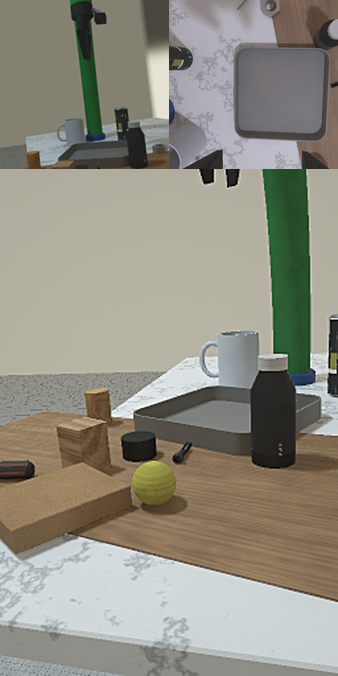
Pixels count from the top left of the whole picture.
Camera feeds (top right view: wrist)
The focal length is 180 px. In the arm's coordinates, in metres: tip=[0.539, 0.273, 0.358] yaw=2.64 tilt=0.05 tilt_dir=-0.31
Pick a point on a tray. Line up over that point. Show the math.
Tray: at (281, 93)
Spot straight below the gripper: (281, 92)
Gap right in the image ≈ 0.002 m
Gap up in the image ≈ -0.001 m
Image right, in the arm's axes = (cos(yaw), sin(yaw)) = (cos(2.64), sin(2.64)) = (-0.877, 0.481)
Image up, in the arm's axes = (-sin(yaw), cos(yaw)) = (-0.481, -0.877)
Move = gap right · image right + gap up · image up = 0.002 · (-0.877, 0.481) + (-0.001) · (-0.481, -0.877) = (-0.001, 0.002) m
New position = tip + move = (0.539, 0.273) + (-0.001, 0.002) = (0.538, 0.275) m
Length of the move = √((-0.001)² + 0.002²) = 0.002 m
Lined up to begin with (within 0.02 m)? 0.002 < 0.02, so yes
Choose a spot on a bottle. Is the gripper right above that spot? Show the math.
Bottle: at (331, 34)
Spot straight below the gripper: (281, 92)
Gap right in the image ≈ 0.083 m
Gap up in the image ≈ 0.111 m
Image right, in the arm's axes = (cos(yaw), sin(yaw)) = (cos(2.64), sin(2.64)) = (-0.877, 0.481)
Image up, in the arm's axes = (-sin(yaw), cos(yaw)) = (-0.481, -0.877)
Move = gap right · image right + gap up · image up = 0.083 · (-0.877, 0.481) + 0.111 · (-0.481, -0.877) = (-0.126, -0.057) m
New position = tip + move = (0.539, 0.273) + (-0.126, -0.057) = (0.413, 0.216) m
Length of the move = √((-0.126)² + (-0.057)²) = 0.138 m
Lined up (within 0.02 m)? 0.138 ≥ 0.02, so no
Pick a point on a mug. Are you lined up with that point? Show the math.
Mug: at (184, 145)
Spot straight below the gripper: (281, 92)
Gap right in the image ≈ -0.190 m
Gap up in the image ≈ -0.099 m
Image right, in the arm's axes = (cos(yaw), sin(yaw)) = (cos(2.64), sin(2.64)) = (-0.877, 0.481)
Image up, in the arm's axes = (-sin(yaw), cos(yaw)) = (-0.481, -0.877)
Move = gap right · image right + gap up · image up = -0.190 · (-0.877, 0.481) + (-0.099) · (-0.481, -0.877) = (0.214, -0.005) m
New position = tip + move = (0.539, 0.273) + (0.214, -0.005) = (0.753, 0.268) m
Length of the move = √(0.214² + (-0.005)²) = 0.214 m
Lined up (within 0.02 m)? 0.214 ≥ 0.02, so no
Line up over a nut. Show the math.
Nut: at (272, 13)
Spot straight below the gripper: (281, 92)
Gap right in the image ≈ -0.019 m
Gap up in the image ≈ 0.172 m
Image right, in the arm's axes = (cos(yaw), sin(yaw)) = (cos(2.64), sin(2.64)) = (-0.877, 0.481)
Image up, in the arm's axes = (-sin(yaw), cos(yaw)) = (-0.481, -0.877)
Move = gap right · image right + gap up · image up = -0.019 · (-0.877, 0.481) + 0.172 · (-0.481, -0.877) = (-0.066, -0.160) m
New position = tip + move = (0.539, 0.273) + (-0.066, -0.160) = (0.473, 0.113) m
Length of the move = √((-0.066)² + (-0.160)²) = 0.173 m
Lined up to begin with (within 0.02 m)? 0.173 ≥ 0.02, so no
